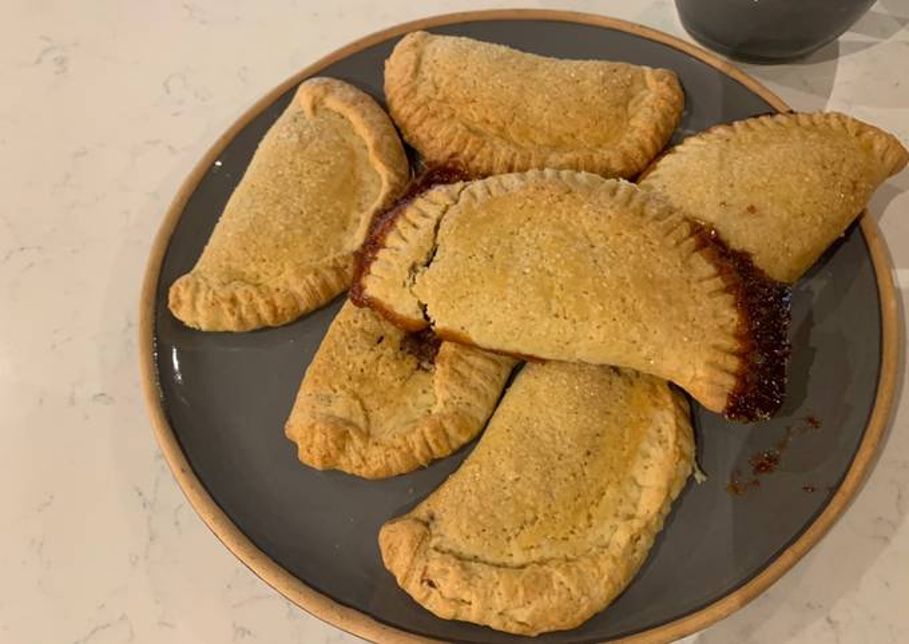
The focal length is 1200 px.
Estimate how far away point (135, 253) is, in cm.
51.3
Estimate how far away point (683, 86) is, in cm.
48.1
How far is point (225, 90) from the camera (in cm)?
56.0
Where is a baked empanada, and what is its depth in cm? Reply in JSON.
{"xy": [582, 282], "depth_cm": 40.6}
